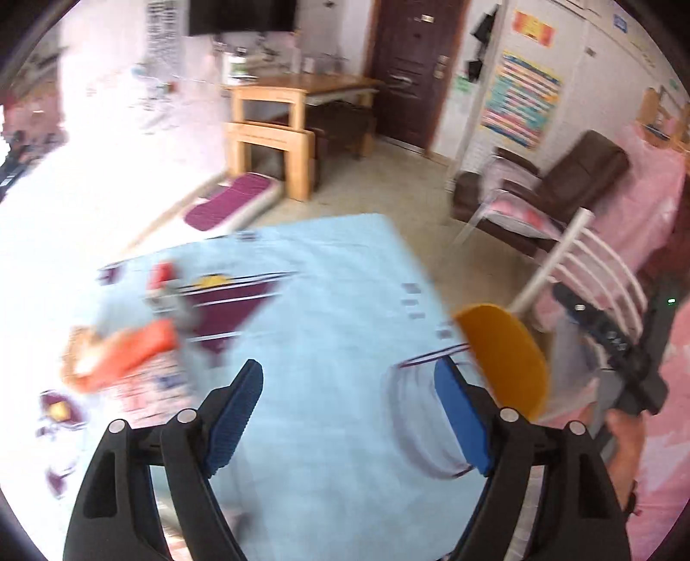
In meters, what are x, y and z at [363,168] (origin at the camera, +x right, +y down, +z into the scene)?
(0.136, -1.036, 2.017)

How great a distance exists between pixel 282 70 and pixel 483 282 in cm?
213.1

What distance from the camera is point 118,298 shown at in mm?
221

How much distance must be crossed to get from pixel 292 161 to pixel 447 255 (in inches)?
42.65

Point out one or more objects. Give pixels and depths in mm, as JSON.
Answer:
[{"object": "table", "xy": [327, 303], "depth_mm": 258}, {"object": "orange wrapper", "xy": [128, 350], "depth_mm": 163}, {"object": "yellow bin", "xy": [504, 354], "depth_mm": 460}]

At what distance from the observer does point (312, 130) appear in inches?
51.83

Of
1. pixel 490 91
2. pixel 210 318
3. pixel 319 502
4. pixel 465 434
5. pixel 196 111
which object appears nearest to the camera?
pixel 465 434

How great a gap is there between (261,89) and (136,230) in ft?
3.639

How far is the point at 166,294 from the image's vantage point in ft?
0.731

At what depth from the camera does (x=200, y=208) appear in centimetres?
129.9

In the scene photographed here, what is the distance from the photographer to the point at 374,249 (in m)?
0.311

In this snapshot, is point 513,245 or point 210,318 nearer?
point 210,318

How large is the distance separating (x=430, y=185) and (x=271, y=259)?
2091 mm

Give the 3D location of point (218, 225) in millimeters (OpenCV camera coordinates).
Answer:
(-667, -357, 1231)

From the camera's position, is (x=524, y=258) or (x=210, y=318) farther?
(x=524, y=258)

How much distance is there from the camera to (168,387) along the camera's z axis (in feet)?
0.532

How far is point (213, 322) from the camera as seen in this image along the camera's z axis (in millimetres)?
226

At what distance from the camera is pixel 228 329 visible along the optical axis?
0.225 m
